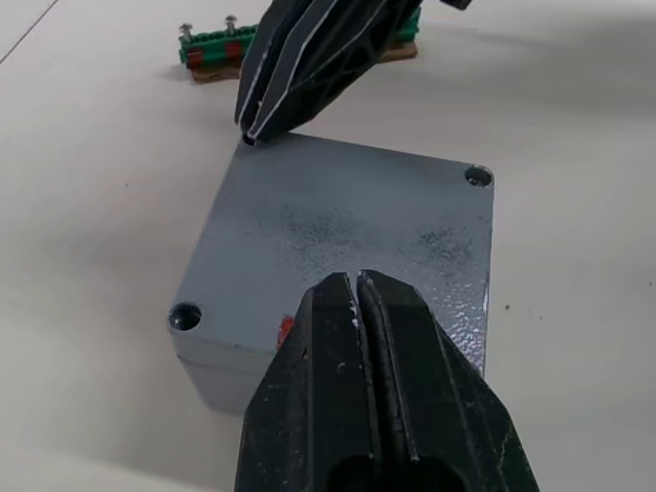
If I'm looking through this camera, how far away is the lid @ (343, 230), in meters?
About 0.131 meters.

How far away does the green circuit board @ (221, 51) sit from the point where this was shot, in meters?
About 0.236 meters.

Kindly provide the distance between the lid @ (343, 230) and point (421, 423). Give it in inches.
About 3.0 inches.

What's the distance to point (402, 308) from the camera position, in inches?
About 3.0 inches.

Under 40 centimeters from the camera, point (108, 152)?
Yes.

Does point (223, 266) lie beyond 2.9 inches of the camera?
Yes.

